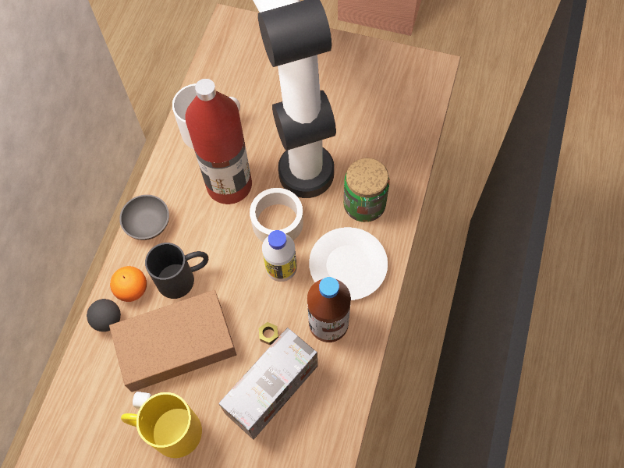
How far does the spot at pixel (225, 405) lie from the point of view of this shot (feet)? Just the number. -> 3.8
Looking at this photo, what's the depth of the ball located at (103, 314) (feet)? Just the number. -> 4.1
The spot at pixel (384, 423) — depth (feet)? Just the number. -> 6.4
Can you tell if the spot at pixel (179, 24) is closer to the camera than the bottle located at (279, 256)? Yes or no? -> No
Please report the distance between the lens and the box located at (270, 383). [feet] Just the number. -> 3.8
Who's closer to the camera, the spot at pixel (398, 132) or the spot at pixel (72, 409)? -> spot at pixel (72, 409)
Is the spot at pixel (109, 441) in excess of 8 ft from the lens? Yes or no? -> No
